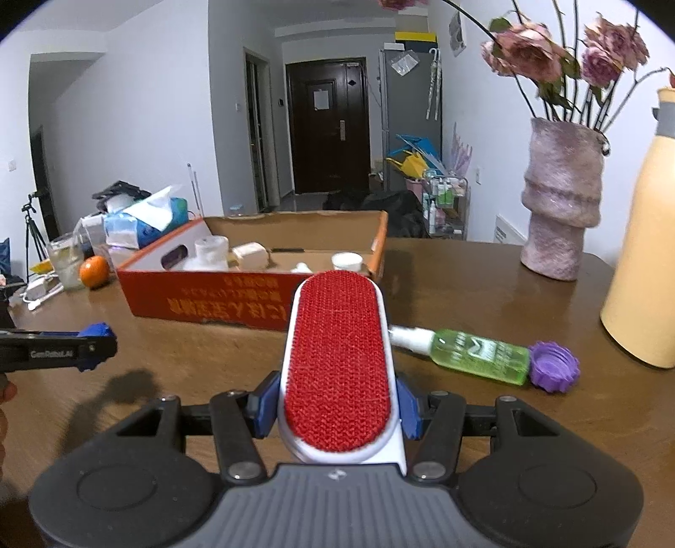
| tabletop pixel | x=464, y=295 |
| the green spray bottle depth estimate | 9.3 inches |
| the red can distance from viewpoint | not in view |
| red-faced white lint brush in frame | 1 |
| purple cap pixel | x=553, y=366 |
